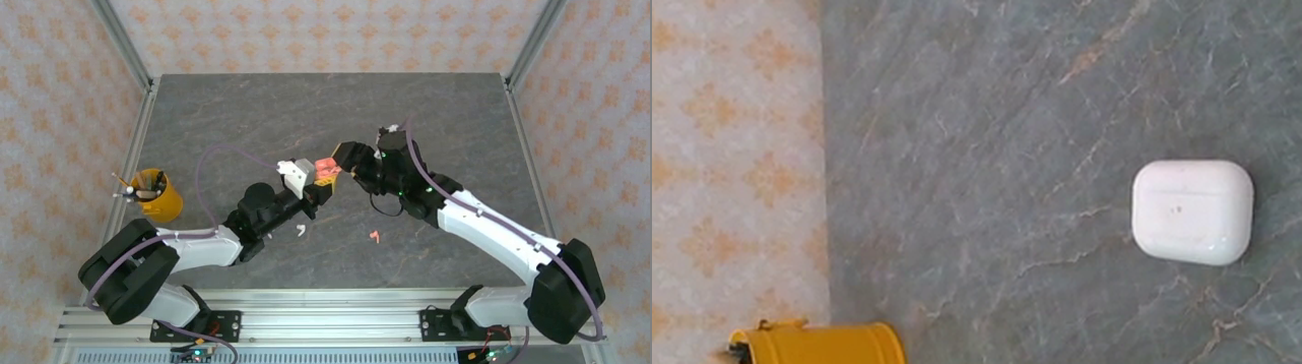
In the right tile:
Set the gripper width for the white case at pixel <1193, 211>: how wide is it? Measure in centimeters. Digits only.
5.5
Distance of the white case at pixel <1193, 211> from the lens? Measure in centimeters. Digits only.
30.4
